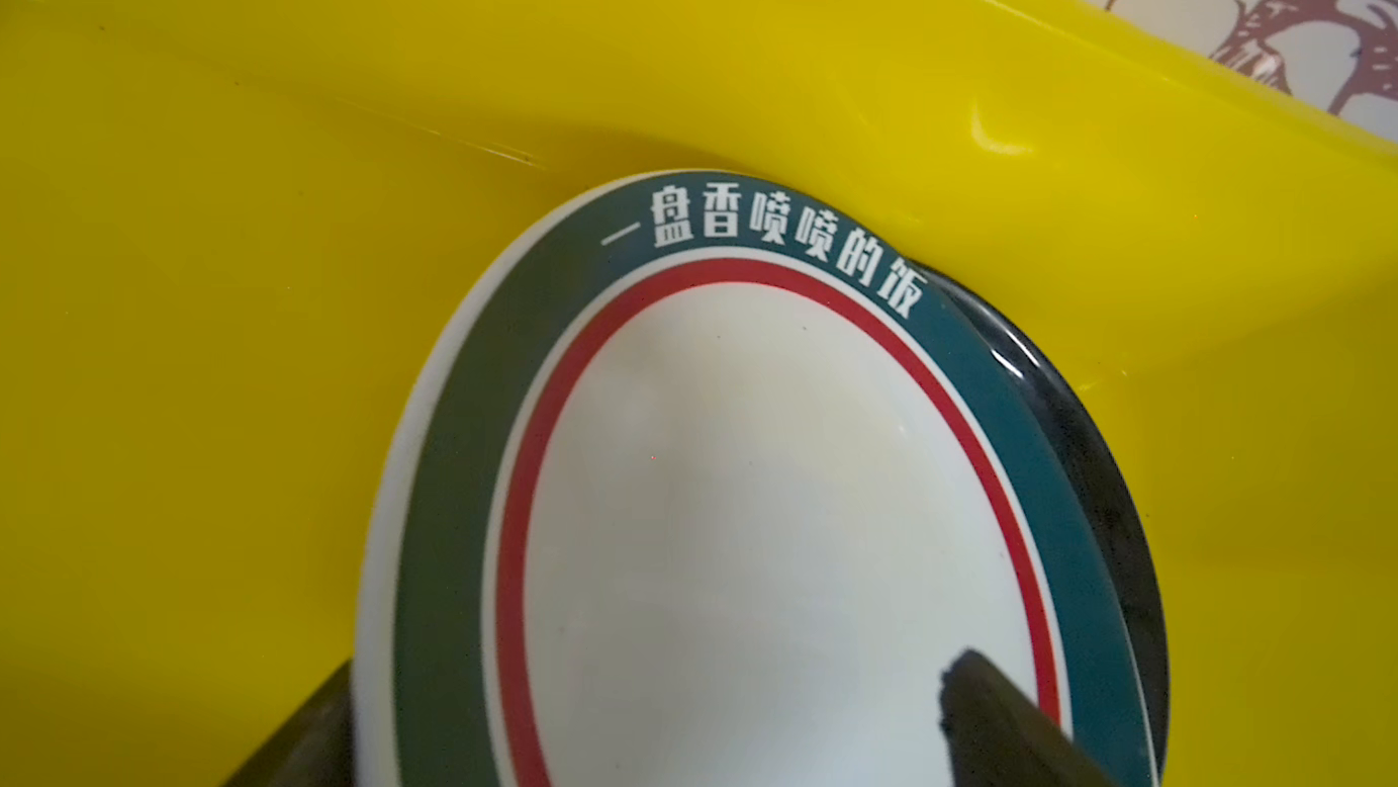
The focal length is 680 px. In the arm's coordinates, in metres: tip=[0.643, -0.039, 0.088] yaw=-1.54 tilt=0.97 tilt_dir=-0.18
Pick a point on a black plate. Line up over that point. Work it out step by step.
Black plate: pixel (1102, 461)
Where the gripper would land: (604, 688)
Error right in the picture: about 0.140 m
Error up in the picture: about 0.050 m
Picture right, in the arm's axes = (cos(yaw), sin(yaw)) = (cos(-1.54), sin(-1.54)) = (0.031, -1.000)
Picture up, in the arm's axes = (-sin(yaw), cos(yaw)) = (1.000, 0.031)
Move = error right * picture right + error up * picture up = 0.140 * (0.031, -1.000) + 0.050 * (1.000, 0.031) = (0.054, -0.138) m
New position = tip + move = (0.643, -0.039) + (0.054, -0.138) = (0.697, -0.177) m
Distance to move = sqrt(0.054^2 + (-0.138)^2) = 0.148 m
Already lined up (within 0.02 m)? 0.148 >= 0.02, so no
